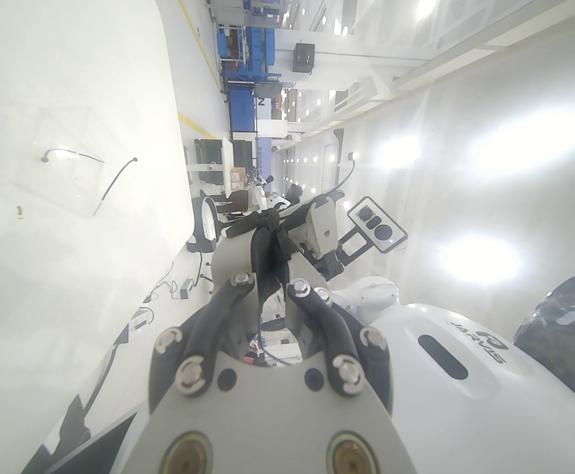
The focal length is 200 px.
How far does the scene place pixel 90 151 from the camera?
0.255 meters

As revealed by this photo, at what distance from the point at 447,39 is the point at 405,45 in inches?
29.37

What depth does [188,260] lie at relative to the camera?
2451mm

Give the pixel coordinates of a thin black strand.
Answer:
(119, 180)

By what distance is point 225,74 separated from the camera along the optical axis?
444.3 centimetres

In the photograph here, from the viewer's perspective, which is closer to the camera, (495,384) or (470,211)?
(495,384)

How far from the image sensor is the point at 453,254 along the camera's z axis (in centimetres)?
380.4

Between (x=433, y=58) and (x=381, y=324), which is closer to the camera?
(x=381, y=324)

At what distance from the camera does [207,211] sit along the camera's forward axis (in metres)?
2.273

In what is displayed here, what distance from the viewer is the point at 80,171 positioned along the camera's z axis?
0.779 ft

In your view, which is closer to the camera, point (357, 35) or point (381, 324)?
point (381, 324)

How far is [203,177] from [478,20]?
482.0 cm

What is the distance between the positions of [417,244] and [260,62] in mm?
5172

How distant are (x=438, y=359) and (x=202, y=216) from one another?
220.6 centimetres

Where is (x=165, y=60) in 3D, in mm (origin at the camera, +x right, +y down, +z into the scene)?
(-314, -451, 495)

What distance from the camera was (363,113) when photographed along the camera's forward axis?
557.0 centimetres

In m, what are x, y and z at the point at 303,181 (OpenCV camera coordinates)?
(0.505, -1.861, 6.760)

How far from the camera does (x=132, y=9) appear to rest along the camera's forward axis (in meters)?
0.358
